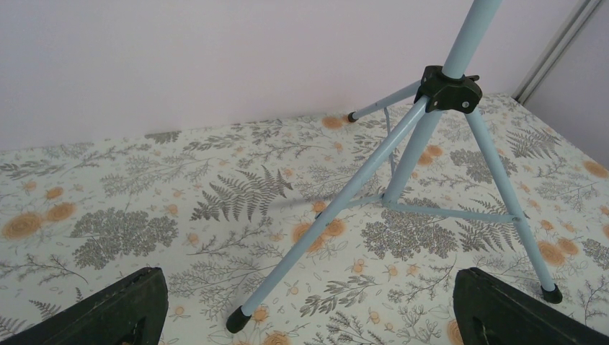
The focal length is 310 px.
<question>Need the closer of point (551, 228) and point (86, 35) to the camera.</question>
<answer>point (86, 35)</answer>
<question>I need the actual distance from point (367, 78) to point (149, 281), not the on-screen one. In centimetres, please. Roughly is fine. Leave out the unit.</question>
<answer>58</answer>
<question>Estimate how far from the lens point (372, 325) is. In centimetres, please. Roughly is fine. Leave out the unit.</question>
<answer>36</answer>
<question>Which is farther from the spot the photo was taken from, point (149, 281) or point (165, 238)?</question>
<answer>point (165, 238)</answer>
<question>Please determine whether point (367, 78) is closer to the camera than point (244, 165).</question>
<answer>No.</answer>
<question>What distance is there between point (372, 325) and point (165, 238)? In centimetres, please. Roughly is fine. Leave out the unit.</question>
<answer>28</answer>
